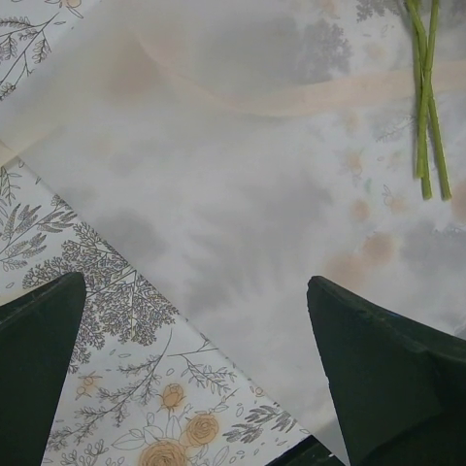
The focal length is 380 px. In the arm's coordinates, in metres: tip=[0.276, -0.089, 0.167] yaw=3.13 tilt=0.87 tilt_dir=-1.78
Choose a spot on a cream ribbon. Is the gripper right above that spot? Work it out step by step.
Cream ribbon: pixel (322, 91)
Spot straight below the gripper: (154, 254)
Offset right in the image ~ 0.138 m
Offset up in the image ~ 0.134 m
Image right, in the arm's axes = (cos(yaw), sin(yaw)) = (cos(3.13), sin(3.13)) = (-1.000, 0.012)
Image up, in the arm's axes = (-sin(yaw), cos(yaw)) = (-0.012, -1.000)
Move = offset right * image right + offset up * image up = 0.138 * (-1.000, 0.012) + 0.134 * (-0.012, -1.000) = (-0.140, -0.132) m
Target = tip + move = (0.276, -0.089) + (-0.140, -0.132) = (0.136, -0.221) m
Length of the move = sqrt((-0.140)**2 + (-0.132)**2) = 0.192 m
Lined up (within 0.02 m)? 0.192 >= 0.02, so no
